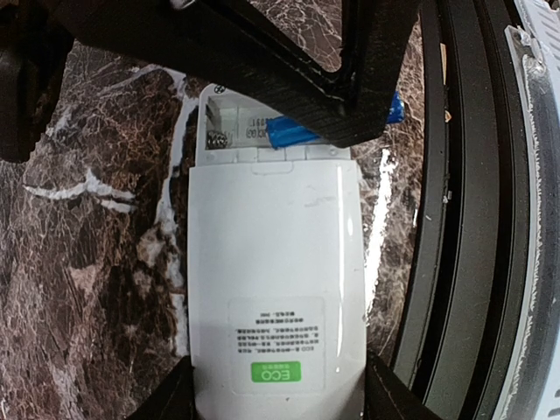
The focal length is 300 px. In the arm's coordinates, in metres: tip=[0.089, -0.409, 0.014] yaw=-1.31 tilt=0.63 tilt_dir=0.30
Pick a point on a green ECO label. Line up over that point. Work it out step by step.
Green ECO label: pixel (273, 371)
Where the gripper would land: (279, 370)
Offset right in the image: about -0.002 m
Offset up in the image: about 0.004 m
Image right, in the arm's axes = (cos(yaw), sin(yaw)) = (cos(-1.31), sin(-1.31)) = (0.258, -0.966)
Image up, in the arm's axes = (-sin(yaw), cos(yaw)) = (0.966, 0.258)
Move = offset right * image right + offset up * image up = -0.002 * (0.258, -0.966) + 0.004 * (0.966, 0.258) = (0.003, 0.003) m
New position = tip + move = (0.089, -0.409) + (0.003, 0.003) = (0.092, -0.406) m
Distance to move = sqrt(0.003^2 + 0.003^2) = 0.004 m
Already lined up (within 0.02 m)? 0.004 < 0.02, so yes
